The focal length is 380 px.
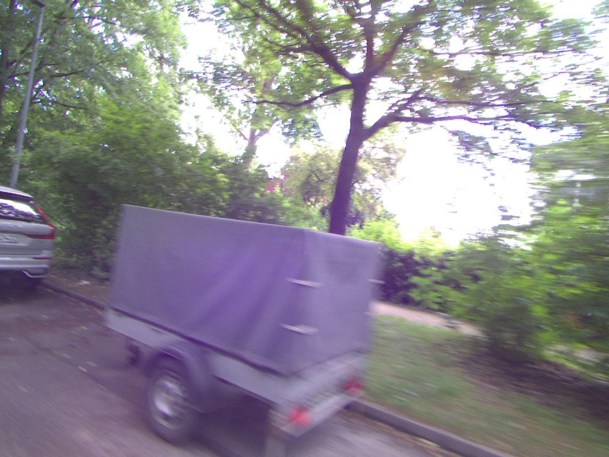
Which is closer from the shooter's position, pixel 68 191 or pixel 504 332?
pixel 504 332

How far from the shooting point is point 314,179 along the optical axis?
17.2 meters

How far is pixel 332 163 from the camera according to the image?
16.6 meters

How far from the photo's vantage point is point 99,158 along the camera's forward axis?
7652mm

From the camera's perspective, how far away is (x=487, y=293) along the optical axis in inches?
239

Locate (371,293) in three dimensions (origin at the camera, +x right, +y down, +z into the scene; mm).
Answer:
(563, 521, 3090)

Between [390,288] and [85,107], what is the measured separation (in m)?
10.9

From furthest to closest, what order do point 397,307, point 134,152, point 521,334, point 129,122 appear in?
1. point 397,307
2. point 134,152
3. point 129,122
4. point 521,334

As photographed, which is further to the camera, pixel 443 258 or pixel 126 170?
pixel 443 258

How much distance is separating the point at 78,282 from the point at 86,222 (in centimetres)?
149

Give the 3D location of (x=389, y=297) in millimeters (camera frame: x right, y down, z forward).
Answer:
(2632, 2034, 11299)

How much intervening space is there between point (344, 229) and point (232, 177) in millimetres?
2471

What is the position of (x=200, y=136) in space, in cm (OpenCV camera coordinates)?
(-325, -280, 1224)

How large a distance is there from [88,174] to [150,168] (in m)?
1.13

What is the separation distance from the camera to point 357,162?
7.18 meters

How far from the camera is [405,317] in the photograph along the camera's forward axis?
8318 millimetres

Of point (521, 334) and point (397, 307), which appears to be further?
point (397, 307)

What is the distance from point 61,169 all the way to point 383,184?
502 inches

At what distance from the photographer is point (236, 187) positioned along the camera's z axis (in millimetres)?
7932

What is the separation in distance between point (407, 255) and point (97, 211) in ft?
26.2

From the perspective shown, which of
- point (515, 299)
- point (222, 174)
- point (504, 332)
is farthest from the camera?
point (222, 174)

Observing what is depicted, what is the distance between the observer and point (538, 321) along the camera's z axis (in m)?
4.95

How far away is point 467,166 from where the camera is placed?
1013 cm
